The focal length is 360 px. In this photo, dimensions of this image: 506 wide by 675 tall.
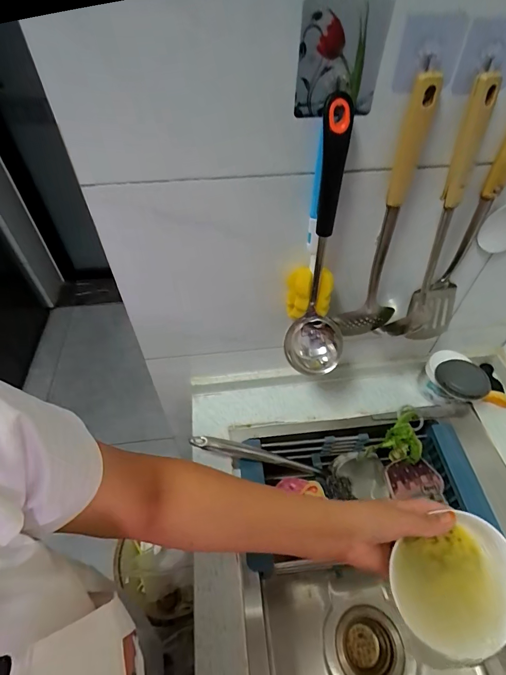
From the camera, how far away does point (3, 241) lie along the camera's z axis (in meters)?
1.53

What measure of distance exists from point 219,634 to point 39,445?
40.8cm

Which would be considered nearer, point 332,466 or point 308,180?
point 308,180

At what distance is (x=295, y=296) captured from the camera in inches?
19.33

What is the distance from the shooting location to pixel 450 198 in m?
0.40

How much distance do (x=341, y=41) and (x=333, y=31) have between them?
1.4 cm

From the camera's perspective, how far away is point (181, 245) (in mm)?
453

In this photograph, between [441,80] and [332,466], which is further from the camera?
[332,466]

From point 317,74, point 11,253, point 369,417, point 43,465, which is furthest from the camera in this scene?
point 11,253

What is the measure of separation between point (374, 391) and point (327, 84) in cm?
53.2

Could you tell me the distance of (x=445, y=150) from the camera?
39.2cm

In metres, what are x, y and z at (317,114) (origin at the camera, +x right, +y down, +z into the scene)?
(0.061, -0.214, 0.348)

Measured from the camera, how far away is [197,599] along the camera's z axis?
0.48m

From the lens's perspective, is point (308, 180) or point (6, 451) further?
point (308, 180)

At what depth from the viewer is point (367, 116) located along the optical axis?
35.5 centimetres

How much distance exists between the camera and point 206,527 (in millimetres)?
359

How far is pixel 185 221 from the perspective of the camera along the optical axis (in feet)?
1.37

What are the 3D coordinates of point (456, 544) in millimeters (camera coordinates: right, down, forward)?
(224, 229, 401)

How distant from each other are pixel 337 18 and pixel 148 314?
40.3 cm

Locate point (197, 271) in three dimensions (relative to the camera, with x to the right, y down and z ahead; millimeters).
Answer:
(-75, -89, 490)

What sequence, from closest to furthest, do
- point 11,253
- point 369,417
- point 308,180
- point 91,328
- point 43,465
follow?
point 43,465 < point 308,180 < point 369,417 < point 11,253 < point 91,328

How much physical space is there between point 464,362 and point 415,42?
494 millimetres

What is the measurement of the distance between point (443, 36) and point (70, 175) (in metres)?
1.23
